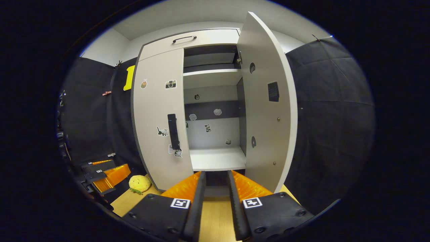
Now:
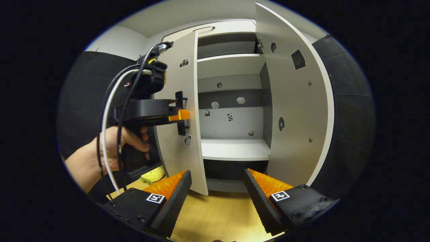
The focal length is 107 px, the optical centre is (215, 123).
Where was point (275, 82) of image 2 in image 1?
[250, 103]
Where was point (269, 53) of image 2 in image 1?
[247, 70]
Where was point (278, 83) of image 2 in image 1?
[252, 105]
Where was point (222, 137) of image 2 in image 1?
[201, 147]
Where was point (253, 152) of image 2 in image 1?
[230, 161]
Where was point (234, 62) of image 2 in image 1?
[212, 77]
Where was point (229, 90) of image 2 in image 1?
[206, 102]
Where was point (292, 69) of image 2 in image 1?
[266, 99]
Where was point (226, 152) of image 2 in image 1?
[206, 163]
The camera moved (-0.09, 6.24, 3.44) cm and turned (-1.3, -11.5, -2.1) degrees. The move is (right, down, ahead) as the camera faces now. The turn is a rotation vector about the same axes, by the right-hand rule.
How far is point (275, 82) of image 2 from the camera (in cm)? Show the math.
Same point in image 1: (250, 103)
Lens distortion: too large to triangulate
Depth: about 26.8 cm
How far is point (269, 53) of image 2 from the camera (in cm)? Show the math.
Same point in image 1: (247, 70)
Lens distortion: too large to triangulate
Depth: about 24.1 cm
